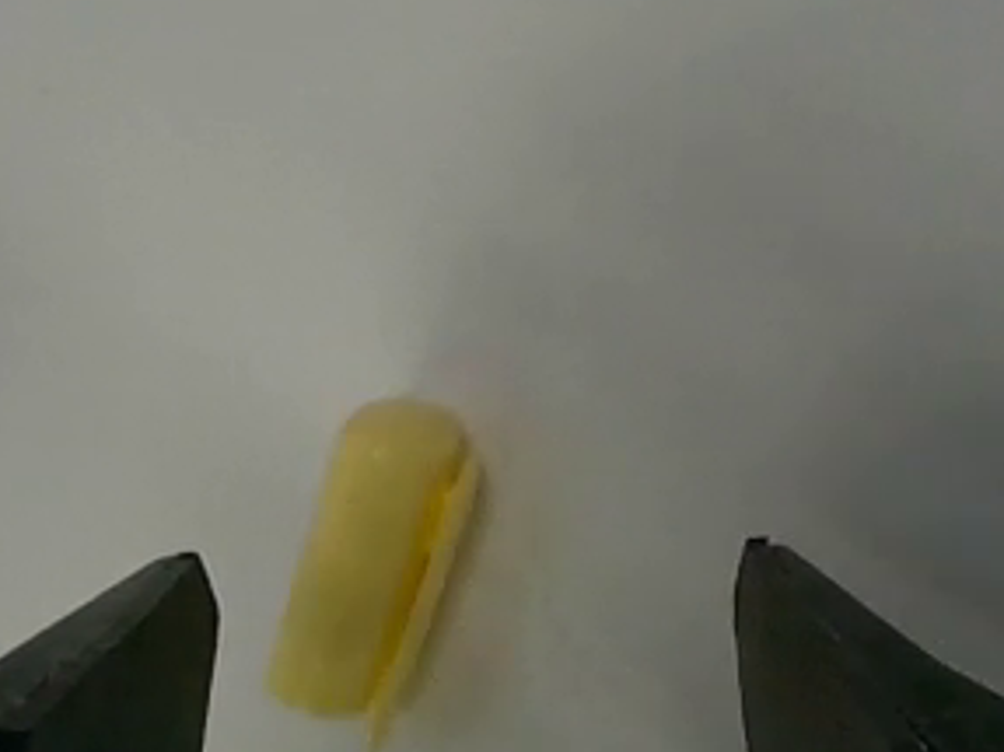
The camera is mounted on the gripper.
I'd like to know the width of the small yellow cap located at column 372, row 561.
0.019 meters
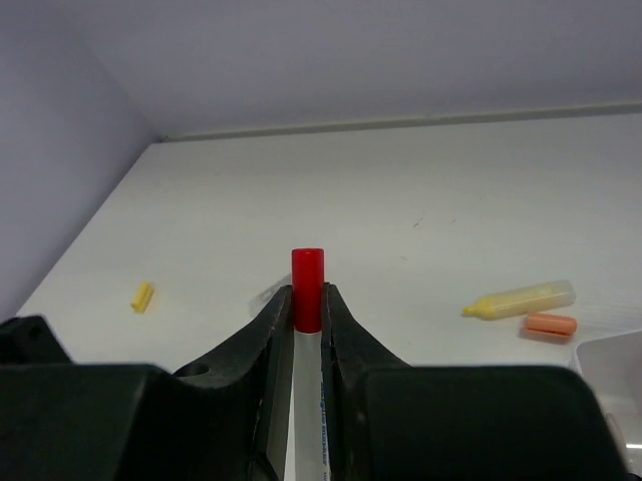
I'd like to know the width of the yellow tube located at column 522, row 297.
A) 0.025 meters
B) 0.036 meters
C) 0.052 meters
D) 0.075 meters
A)
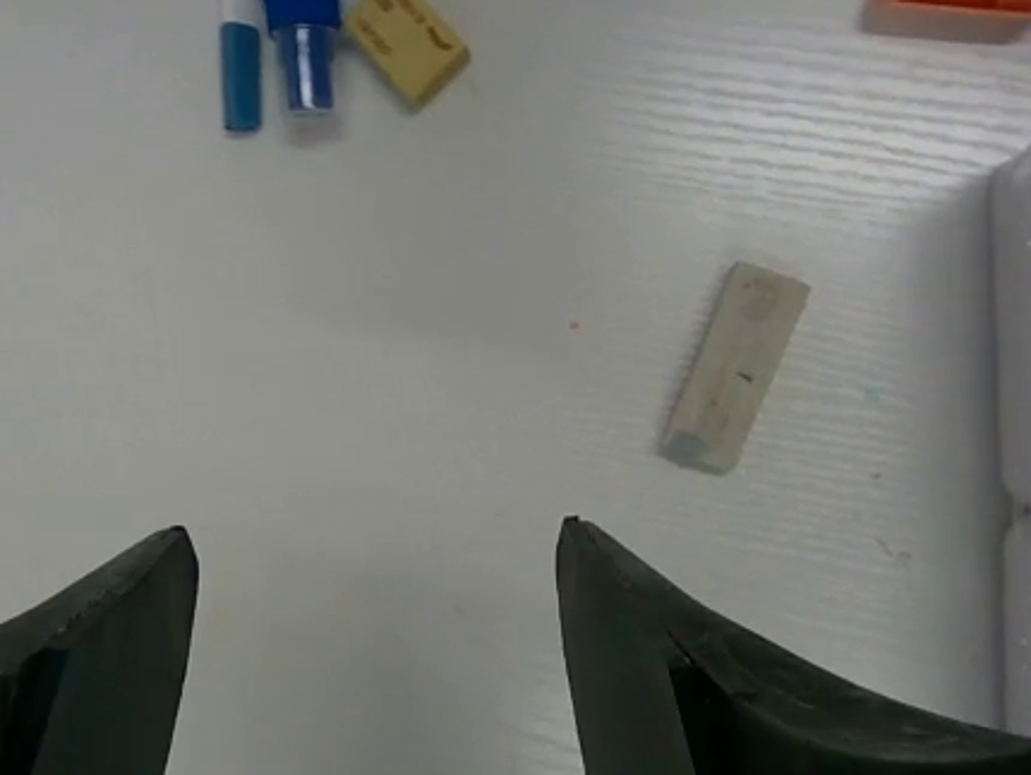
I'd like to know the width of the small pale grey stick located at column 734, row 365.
0.022 meters
